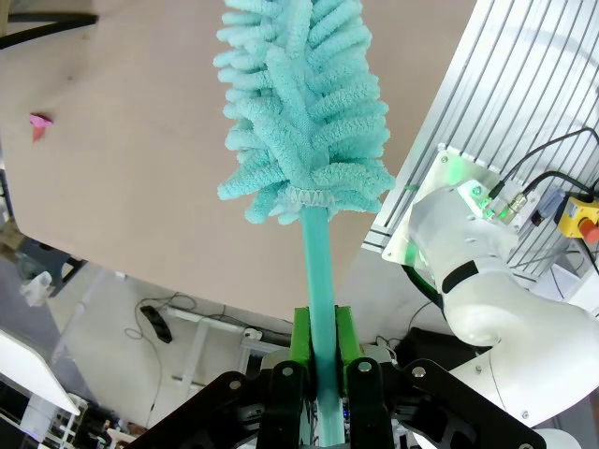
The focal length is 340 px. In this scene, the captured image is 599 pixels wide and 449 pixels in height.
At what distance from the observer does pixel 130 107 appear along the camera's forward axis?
35.4cm

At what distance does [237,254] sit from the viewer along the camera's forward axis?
0.484m

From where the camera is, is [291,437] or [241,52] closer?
[291,437]

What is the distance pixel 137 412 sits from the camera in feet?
10.873

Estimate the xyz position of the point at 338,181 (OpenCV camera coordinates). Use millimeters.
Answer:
(12, -16, 111)

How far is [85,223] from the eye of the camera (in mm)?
465

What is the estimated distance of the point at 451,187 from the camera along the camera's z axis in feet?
1.739

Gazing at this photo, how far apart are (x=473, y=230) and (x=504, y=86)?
237mm

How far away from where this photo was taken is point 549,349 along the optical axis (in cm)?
25.5

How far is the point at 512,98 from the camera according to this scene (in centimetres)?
44.4

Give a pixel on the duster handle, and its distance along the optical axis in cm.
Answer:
[317, 281], 11.8 cm

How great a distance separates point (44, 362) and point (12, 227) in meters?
1.270

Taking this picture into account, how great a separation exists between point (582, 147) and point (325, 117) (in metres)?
0.640

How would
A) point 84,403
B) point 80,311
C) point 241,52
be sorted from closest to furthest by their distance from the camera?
point 241,52
point 80,311
point 84,403

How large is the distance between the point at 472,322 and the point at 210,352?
212.4 cm

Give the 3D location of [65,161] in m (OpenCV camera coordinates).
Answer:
(-0.342, -0.099, 0.399)

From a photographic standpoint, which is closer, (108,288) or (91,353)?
(108,288)

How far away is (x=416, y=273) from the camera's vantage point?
620mm
